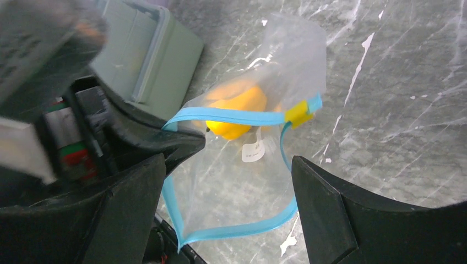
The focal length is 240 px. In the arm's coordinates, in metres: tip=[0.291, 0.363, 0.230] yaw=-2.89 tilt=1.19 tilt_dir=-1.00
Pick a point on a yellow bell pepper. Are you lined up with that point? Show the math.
Yellow bell pepper: pixel (221, 128)
Spot straight below the gripper: (334, 171)
Offset right in the image ≈ -0.122 m
Offset up in the image ≈ 0.059 m
Image right, in the arm's axes = (cos(yaw), sin(yaw)) = (cos(-2.89), sin(-2.89)) = (-0.969, -0.249)
Image up, in the arm's axes = (-sin(yaw), cos(yaw)) = (0.249, -0.969)
Move = offset right × image right + offset up × image up = -0.122 × (-0.969, -0.249) + 0.059 × (0.249, -0.969) = (0.133, -0.027) m
New position = tip + move = (0.291, 0.363) + (0.133, -0.027) = (0.424, 0.336) m
Distance to move = √(0.133² + (-0.027)²) = 0.136 m
Lined up (within 0.02 m)? 0.136 ≥ 0.02, so no
